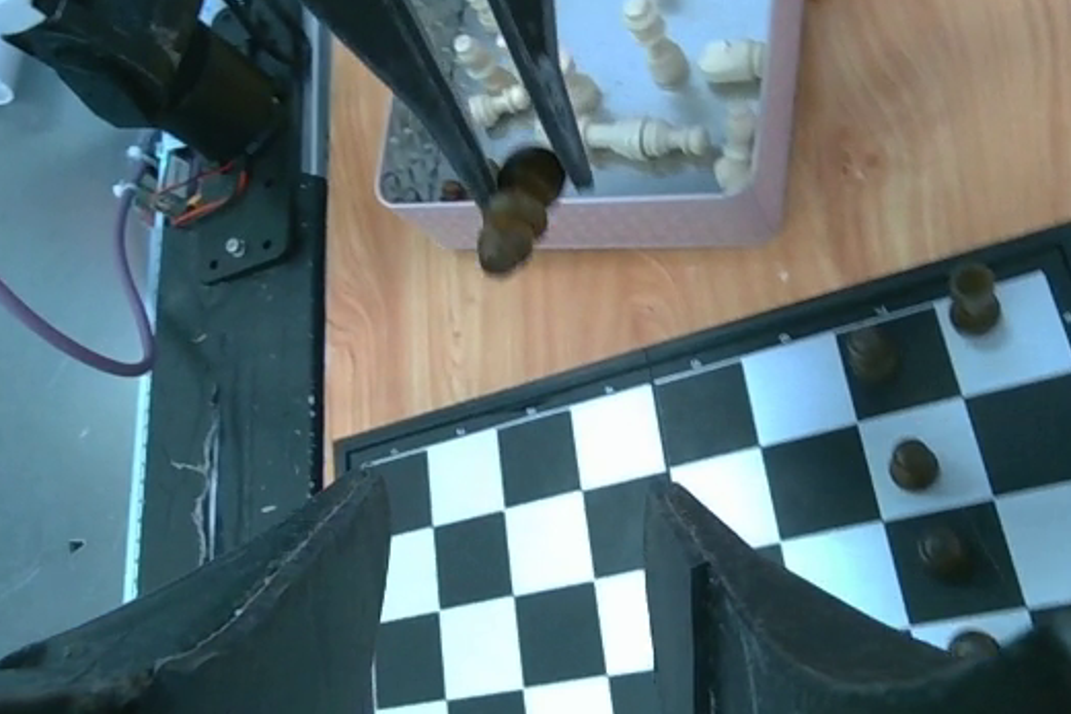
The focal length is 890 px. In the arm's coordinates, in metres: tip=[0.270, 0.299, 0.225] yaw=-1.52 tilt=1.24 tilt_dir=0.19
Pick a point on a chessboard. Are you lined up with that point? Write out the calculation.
Chessboard: at (905, 424)
Spot straight below the gripper: (760, 601)
Error right in the image: about 0.060 m
Error up in the image: about 0.055 m
Image right, in the arm's axes = (cos(yaw), sin(yaw)) = (cos(-1.52), sin(-1.52)) = (0.051, -0.999)
Image up, in the arm's axes = (-sin(yaw), cos(yaw)) = (0.999, 0.051)
Move = error right * image right + error up * image up = 0.060 * (0.051, -0.999) + 0.055 * (0.999, 0.051) = (0.058, -0.057) m
Goal = tip + move = (0.270, 0.299) + (0.058, -0.057) = (0.328, 0.242) m
Distance to move = sqrt(0.058^2 + (-0.057)^2) = 0.081 m
Lined up (within 0.02 m)? 0.081 >= 0.02, so no
